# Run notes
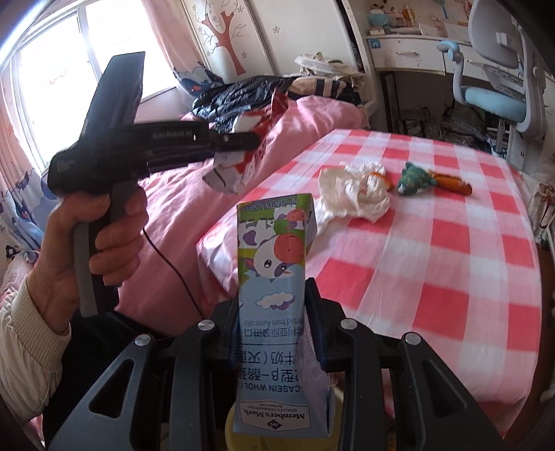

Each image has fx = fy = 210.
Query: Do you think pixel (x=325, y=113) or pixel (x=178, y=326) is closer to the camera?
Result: pixel (x=178, y=326)
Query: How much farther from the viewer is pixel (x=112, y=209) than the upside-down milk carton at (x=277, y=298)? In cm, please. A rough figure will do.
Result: 3
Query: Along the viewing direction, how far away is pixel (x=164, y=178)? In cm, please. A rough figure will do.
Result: 53
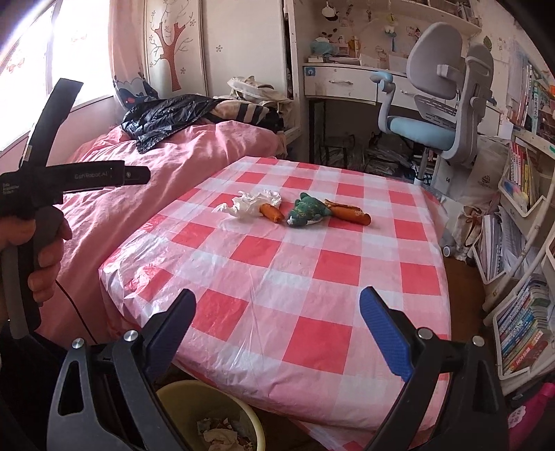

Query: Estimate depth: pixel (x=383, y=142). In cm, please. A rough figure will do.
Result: 134
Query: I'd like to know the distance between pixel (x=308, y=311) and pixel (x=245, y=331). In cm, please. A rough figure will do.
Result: 7
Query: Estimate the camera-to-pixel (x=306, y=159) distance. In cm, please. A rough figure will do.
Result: 135
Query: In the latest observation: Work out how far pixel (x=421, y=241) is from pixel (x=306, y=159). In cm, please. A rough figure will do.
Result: 118
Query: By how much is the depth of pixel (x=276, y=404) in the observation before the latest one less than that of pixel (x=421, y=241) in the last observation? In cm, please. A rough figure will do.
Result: 21
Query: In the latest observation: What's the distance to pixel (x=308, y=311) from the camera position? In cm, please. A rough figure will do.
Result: 21
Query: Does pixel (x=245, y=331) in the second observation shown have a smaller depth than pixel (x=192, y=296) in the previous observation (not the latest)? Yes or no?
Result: yes
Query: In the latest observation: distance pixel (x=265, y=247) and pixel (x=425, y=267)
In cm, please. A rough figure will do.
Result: 23
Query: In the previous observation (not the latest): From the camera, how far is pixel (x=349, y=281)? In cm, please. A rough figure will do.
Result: 21
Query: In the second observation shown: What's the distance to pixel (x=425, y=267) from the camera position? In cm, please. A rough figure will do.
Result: 24
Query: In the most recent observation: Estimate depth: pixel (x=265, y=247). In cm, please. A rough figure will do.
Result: 30
